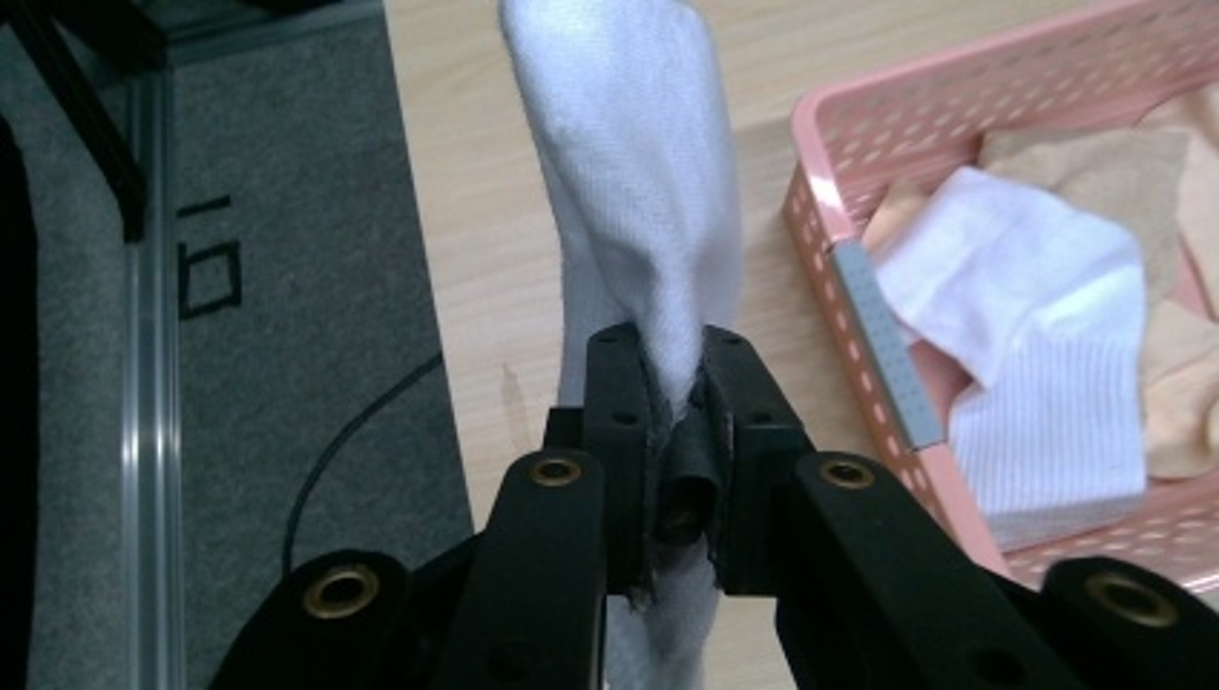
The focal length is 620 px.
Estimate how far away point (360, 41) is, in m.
1.158
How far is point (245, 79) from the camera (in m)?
1.161
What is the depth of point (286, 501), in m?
0.950
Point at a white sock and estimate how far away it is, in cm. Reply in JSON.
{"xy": [1010, 274], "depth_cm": 26.8}
